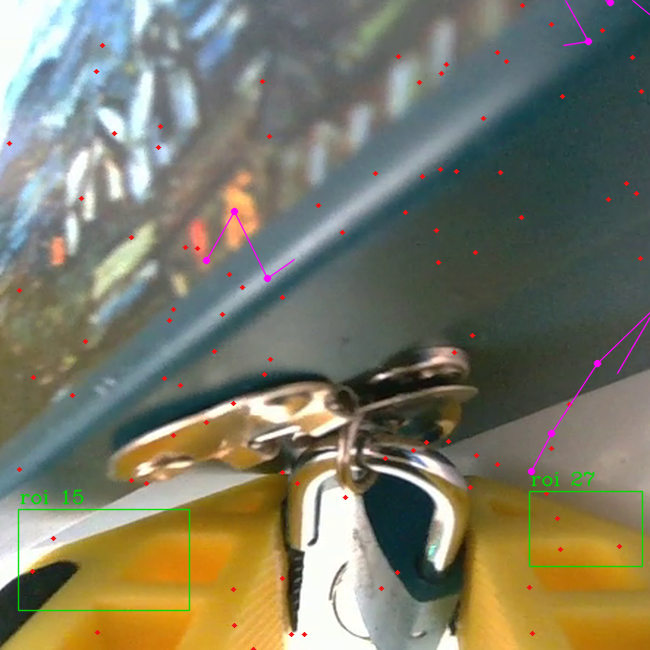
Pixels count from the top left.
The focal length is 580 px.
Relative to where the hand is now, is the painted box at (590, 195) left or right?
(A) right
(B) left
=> (A)
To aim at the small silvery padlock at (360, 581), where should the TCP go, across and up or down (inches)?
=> 0.1 in to the left, then 0.4 in down
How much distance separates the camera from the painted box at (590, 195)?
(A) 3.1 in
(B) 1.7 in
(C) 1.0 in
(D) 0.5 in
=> (B)
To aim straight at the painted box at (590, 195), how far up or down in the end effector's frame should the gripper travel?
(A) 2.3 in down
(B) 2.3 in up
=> (B)
